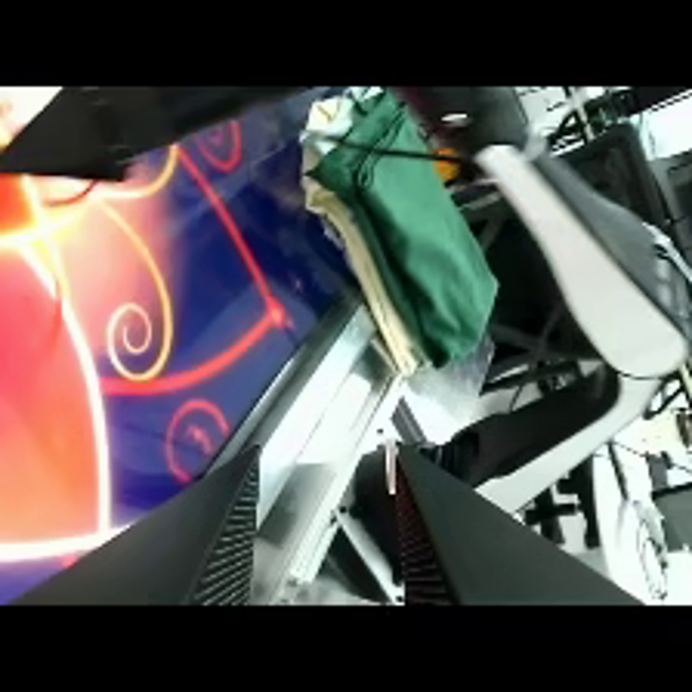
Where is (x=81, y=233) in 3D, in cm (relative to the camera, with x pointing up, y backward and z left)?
(9.8, -58.3, 18.9)

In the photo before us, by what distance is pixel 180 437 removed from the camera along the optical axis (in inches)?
24.72

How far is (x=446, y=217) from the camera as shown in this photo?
3.026 feet

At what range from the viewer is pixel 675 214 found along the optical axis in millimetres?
1471

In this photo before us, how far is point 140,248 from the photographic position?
63.4 centimetres

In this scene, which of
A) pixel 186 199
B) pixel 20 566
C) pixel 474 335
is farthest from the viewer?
pixel 474 335

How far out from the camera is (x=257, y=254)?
0.770 metres

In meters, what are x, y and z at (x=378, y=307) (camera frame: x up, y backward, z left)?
(0.063, -0.920, -0.069)

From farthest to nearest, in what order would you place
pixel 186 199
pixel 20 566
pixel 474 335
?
pixel 474 335 > pixel 186 199 > pixel 20 566

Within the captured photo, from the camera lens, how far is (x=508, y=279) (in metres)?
1.679

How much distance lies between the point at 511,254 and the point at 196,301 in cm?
112.9

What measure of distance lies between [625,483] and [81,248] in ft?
4.640

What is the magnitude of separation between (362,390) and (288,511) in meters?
0.213

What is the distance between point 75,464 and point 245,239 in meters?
0.315

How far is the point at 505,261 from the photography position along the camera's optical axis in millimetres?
1669

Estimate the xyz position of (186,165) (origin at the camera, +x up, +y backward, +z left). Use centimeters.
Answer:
(18.4, -70.6, 12.9)

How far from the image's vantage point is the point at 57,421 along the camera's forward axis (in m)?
0.530

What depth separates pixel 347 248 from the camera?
87.6 cm

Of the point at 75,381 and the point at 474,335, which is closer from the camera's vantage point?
the point at 75,381

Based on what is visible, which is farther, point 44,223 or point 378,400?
point 378,400

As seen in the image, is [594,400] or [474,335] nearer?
[594,400]

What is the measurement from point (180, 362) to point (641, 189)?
45.75 inches

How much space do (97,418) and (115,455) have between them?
0.032 meters
